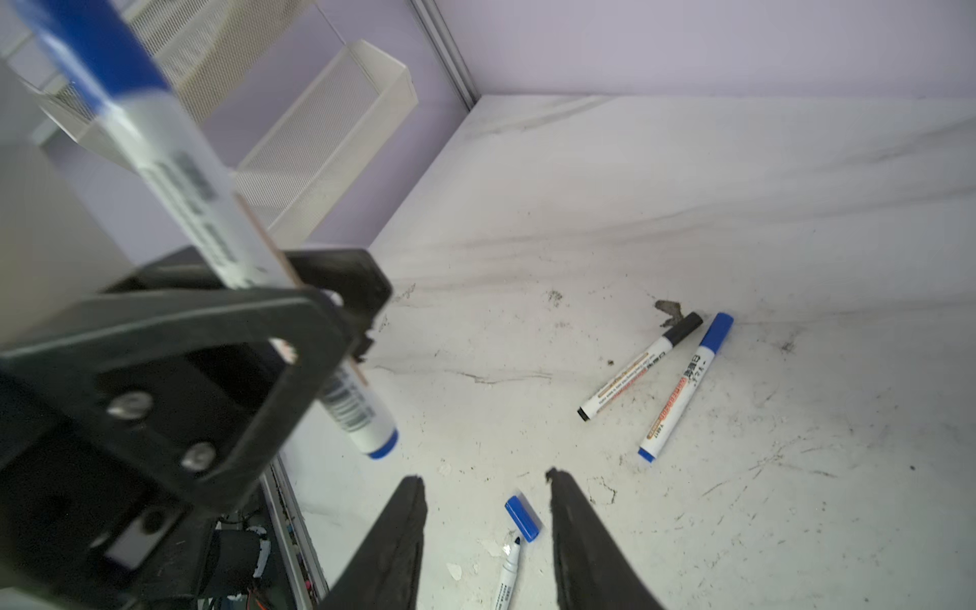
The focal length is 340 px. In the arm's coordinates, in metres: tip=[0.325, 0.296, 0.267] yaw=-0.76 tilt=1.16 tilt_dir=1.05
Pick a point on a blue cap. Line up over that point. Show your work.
Blue cap: at (526, 526)
Spot straight below the gripper: (625, 534)
Gap right in the image ≈ -0.079 m
Gap up in the image ≈ 0.008 m
Image right, in the arm's axes = (cos(yaw), sin(yaw)) = (cos(-0.76), sin(-0.76)) = (0.725, -0.689)
Image up, in the arm's axes = (-sin(yaw), cos(yaw)) = (0.689, 0.725)
Move = gap right × image right + gap up × image up = -0.079 × (0.725, -0.689) + 0.008 × (0.689, 0.725) = (-0.052, 0.060) m
New position = tip + move = (0.325, 0.296) + (-0.052, 0.060) = (0.273, 0.356) m
Length of the move = √((-0.052)² + 0.060²) = 0.079 m
Lined up before moving (within 0.02 m)? 0.079 ≥ 0.02, so no
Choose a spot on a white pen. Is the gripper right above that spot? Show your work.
White pen: at (510, 570)
Spot straight below the gripper: (625, 534)
Gap right in the image ≈ -0.099 m
Gap up in the image ≈ -0.021 m
Image right, in the arm's axes = (cos(yaw), sin(yaw)) = (cos(-0.76), sin(-0.76)) = (0.725, -0.689)
Image up, in the arm's axes = (-sin(yaw), cos(yaw)) = (0.689, 0.725)
Move = gap right × image right + gap up × image up = -0.099 × (0.725, -0.689) + (-0.021) × (0.689, 0.725) = (-0.086, 0.053) m
New position = tip + move = (0.325, 0.296) + (-0.086, 0.053) = (0.239, 0.349) m
Length of the move = √((-0.086)² + 0.053²) = 0.101 m
Lined up (within 0.02 m)? 0.101 ≥ 0.02, so no
